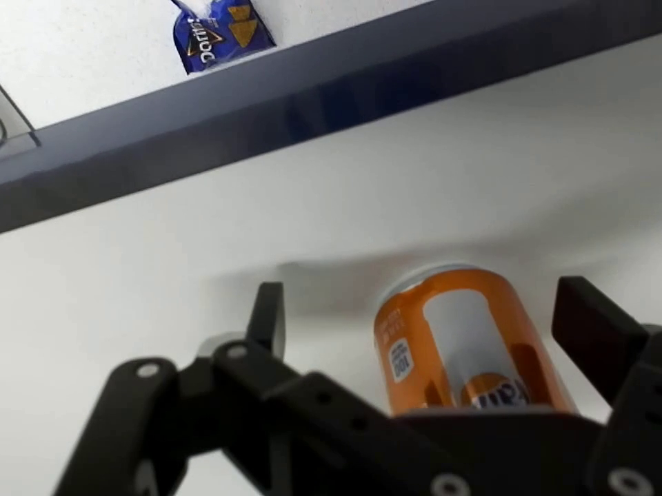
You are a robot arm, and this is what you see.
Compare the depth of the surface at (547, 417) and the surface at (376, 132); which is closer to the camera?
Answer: The surface at (547, 417)
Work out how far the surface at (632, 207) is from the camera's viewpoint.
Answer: 0.17 m
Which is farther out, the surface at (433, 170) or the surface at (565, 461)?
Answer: The surface at (433, 170)
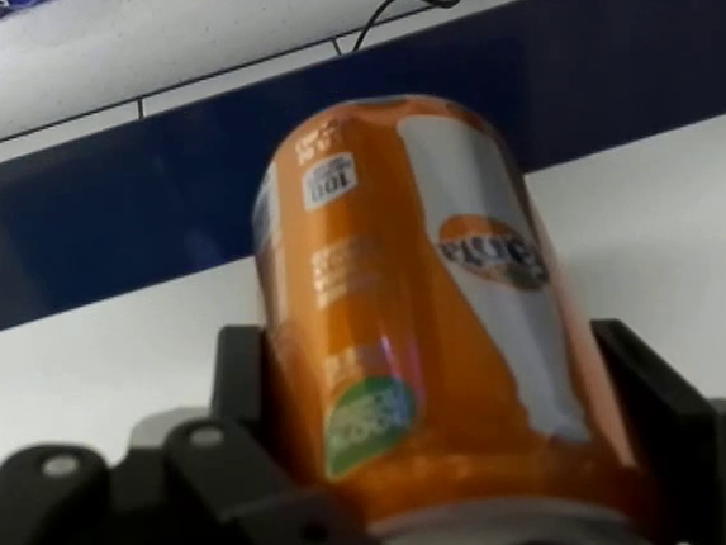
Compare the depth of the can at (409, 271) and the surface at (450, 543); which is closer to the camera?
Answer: The surface at (450, 543)
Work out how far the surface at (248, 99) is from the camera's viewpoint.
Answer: 0.27 m
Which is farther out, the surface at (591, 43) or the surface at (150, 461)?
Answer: The surface at (591, 43)
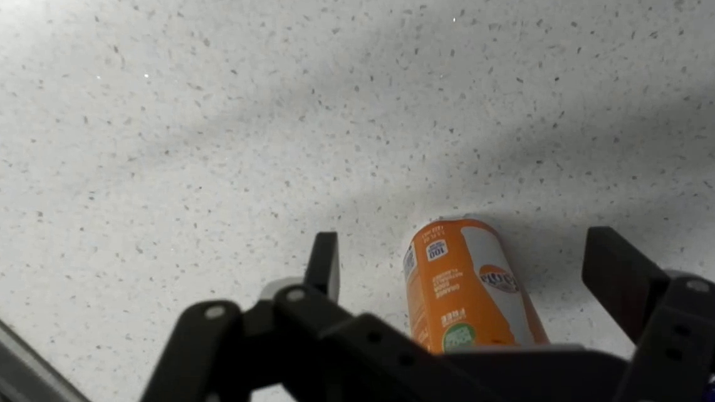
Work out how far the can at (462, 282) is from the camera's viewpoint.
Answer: 0.20 m
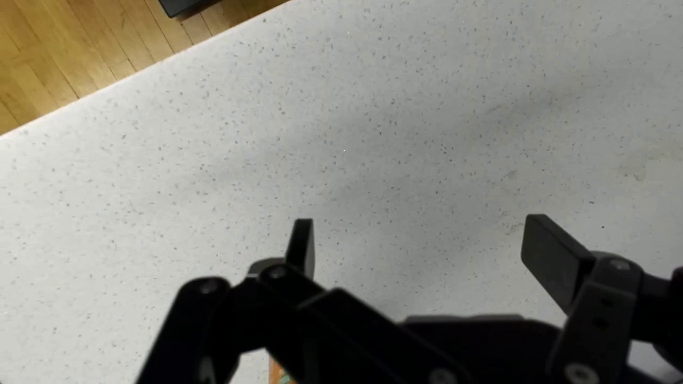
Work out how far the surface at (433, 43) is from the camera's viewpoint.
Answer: 0.35 m
